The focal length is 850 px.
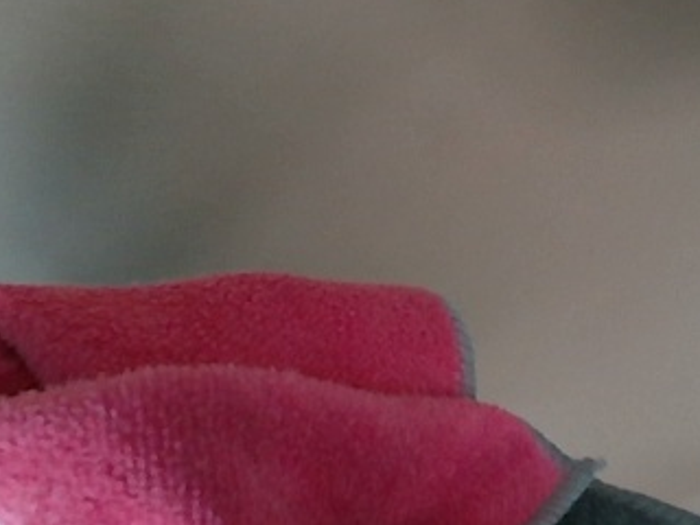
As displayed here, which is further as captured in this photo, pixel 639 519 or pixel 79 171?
pixel 79 171

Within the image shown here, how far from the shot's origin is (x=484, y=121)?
0.353 meters

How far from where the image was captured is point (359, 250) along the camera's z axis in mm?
420

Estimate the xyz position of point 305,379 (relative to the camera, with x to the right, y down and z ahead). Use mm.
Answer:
(-9, 23, 170)

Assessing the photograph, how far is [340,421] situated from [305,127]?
0.735ft

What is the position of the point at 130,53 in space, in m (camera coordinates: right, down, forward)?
(-0.088, -0.084, 0.358)

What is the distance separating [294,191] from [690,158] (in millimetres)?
178

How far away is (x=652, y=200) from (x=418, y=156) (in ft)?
0.351

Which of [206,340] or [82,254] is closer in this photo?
[206,340]

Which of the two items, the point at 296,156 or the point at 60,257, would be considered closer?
the point at 296,156

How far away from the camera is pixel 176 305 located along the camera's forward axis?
0.192m

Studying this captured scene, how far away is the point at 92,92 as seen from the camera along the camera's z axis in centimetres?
37.5

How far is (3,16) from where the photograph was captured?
1.164ft

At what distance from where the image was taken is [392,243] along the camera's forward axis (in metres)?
0.413

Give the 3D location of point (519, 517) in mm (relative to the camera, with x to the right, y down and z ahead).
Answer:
(36, 54, 176)

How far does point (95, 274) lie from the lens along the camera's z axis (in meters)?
0.462

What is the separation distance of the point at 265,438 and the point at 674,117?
0.817 ft

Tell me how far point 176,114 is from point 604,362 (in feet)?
0.846

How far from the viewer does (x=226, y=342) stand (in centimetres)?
18.8

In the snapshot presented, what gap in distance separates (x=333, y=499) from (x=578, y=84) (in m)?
0.229

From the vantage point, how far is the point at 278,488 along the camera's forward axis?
15.6 centimetres

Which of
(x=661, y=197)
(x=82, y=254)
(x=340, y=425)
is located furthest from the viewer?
(x=82, y=254)

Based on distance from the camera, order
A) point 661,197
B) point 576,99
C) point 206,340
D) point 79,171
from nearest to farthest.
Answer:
point 206,340 → point 576,99 → point 661,197 → point 79,171
